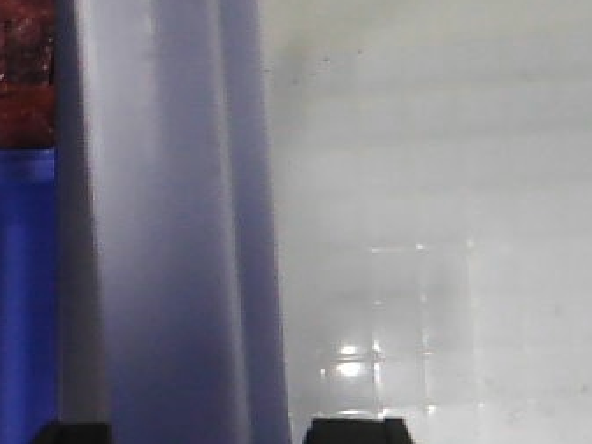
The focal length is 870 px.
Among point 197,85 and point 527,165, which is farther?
point 527,165

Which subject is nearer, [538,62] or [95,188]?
[95,188]

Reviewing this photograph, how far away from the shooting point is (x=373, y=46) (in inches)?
12.16

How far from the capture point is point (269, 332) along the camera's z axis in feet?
0.334

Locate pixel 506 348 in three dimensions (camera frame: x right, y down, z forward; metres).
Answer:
(0.072, 0.044, 0.305)

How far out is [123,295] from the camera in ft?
0.276

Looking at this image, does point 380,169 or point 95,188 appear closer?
point 95,188

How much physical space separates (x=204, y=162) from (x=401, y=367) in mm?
230

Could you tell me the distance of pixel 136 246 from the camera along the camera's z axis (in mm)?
84

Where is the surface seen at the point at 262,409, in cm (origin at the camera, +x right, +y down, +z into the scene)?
(-0.4, 2.0, 9.1)

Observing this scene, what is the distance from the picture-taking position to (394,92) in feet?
1.023

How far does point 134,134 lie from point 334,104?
0.233 m

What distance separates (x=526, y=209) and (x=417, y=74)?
0.199 ft

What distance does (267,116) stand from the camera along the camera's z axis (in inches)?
12.12

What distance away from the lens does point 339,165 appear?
310mm

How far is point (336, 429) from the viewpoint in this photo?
10.8 centimetres

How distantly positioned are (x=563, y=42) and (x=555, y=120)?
2.7cm

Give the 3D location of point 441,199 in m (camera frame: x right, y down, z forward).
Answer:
(0.051, -0.008, 0.309)

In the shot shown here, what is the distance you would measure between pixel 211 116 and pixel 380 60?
23.4 cm

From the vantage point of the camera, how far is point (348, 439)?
0.105 m
